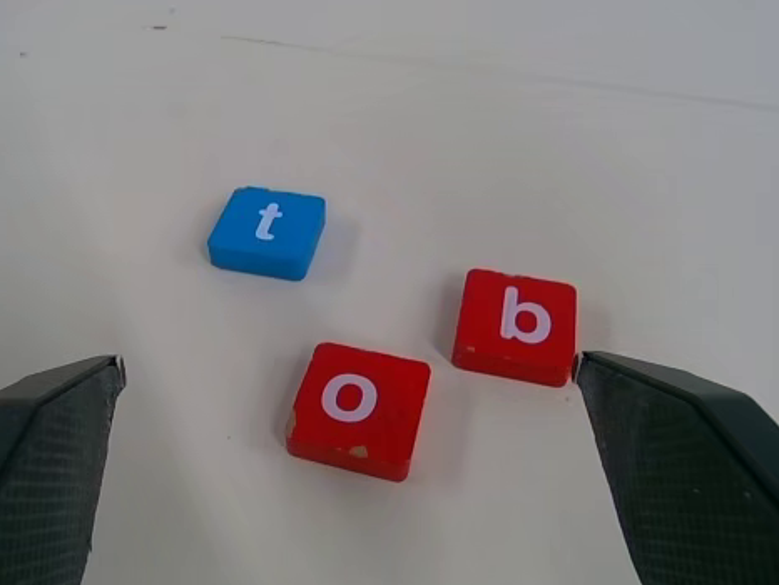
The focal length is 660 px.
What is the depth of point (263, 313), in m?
0.197
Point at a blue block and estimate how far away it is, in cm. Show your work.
Pixel: (266, 234)
Edges: (218, 223), (318, 241)
Apparent size = sqrt((318 - 218)^2 + (241 - 223)^2) = 102 px
Real size: about 3.1 cm
Distance = focal length * real size / apparent size = 660 * 3.1 / 102 = 20.1 cm
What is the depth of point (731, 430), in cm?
7.0
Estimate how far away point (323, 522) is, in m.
0.157
